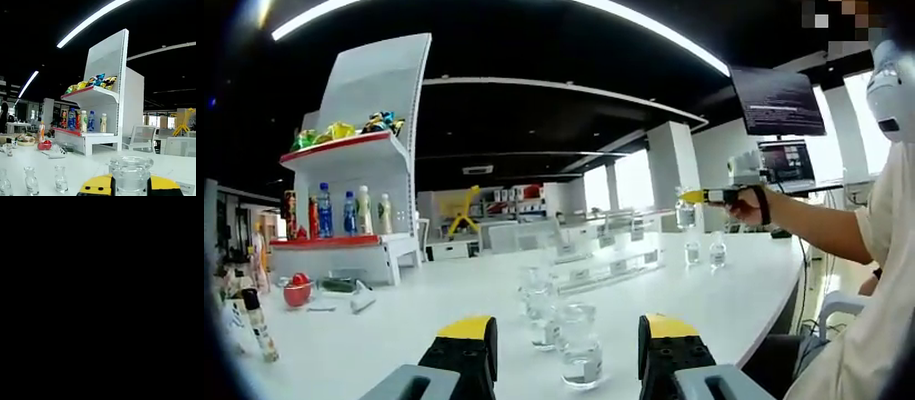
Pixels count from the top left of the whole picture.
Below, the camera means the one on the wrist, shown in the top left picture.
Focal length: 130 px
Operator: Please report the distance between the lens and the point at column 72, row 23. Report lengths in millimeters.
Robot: The point at column 72, row 23 sits about 2290mm away.
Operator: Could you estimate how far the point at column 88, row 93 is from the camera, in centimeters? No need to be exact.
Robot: Somewhere near 114cm.
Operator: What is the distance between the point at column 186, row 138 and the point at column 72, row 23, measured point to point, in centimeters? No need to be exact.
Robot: It's about 267cm.
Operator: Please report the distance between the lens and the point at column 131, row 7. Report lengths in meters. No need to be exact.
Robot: Around 1.86m.
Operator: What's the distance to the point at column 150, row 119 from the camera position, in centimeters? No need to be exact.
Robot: Around 531cm.
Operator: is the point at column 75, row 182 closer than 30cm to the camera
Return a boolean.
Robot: false
